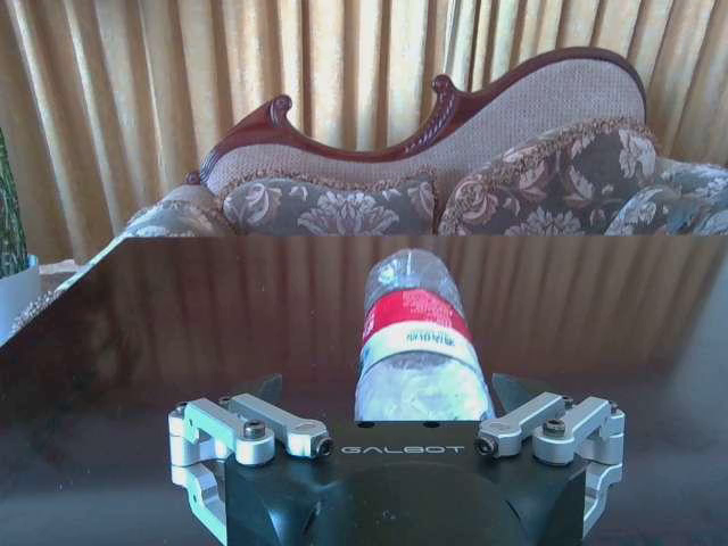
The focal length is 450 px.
Operator: How far from the camera would you say the point at [523, 50] is (m)? A rough figure will do. Answer in JSON.
Robot: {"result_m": 2.1}
Operator: How far from the camera would you say the point at [460, 218] is (m)? A rough figure will do. Answer in JSON.
Robot: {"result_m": 1.4}
Operator: How far from the camera would you say the point at [548, 173] is (m)? A rough figure will do. Answer in JSON.
Robot: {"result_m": 1.4}
Operator: How far from the camera would you say the point at [644, 39] is (m)? A rough figure will do. Answer in JSON.
Robot: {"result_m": 2.1}
Operator: How far from the camera would you say the point at [138, 174] is (m)? A rough figure will do. Answer in JSON.
Robot: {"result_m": 2.1}
Operator: How far from the camera would you say the point at [102, 342] is (m)? A rough figure will do. Answer in JSON.
Robot: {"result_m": 0.3}
Operator: I need to know if the point at [22, 418] is closer than 0.5 metres to the camera. Answer in JSON.
Robot: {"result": true}
